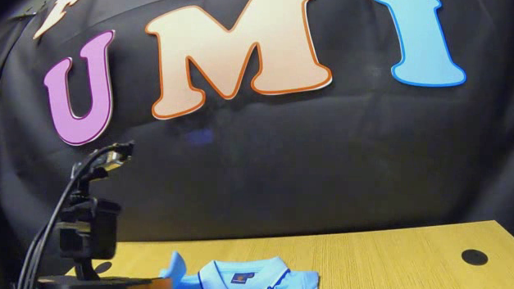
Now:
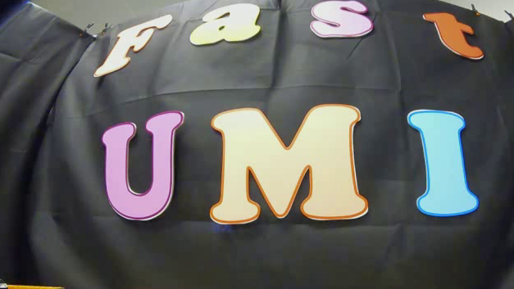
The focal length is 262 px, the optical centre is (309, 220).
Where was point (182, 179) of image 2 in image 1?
[120, 88]
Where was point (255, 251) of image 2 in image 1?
[207, 142]
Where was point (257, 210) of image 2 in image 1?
[202, 96]
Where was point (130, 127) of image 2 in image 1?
[67, 61]
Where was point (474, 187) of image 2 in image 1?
[459, 60]
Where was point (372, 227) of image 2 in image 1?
[340, 98]
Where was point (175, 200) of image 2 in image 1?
[116, 111]
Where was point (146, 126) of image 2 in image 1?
[80, 54]
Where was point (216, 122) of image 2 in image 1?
[150, 27]
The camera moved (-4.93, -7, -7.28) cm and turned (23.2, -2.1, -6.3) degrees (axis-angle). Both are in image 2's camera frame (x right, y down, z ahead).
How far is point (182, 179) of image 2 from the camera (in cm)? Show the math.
Same point in image 1: (120, 88)
Lens distortion: too large to triangulate
Depth ≈ 57.0 cm
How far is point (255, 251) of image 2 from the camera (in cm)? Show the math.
Same point in image 1: (207, 142)
Lens distortion: too large to triangulate
Depth ≈ 58.1 cm
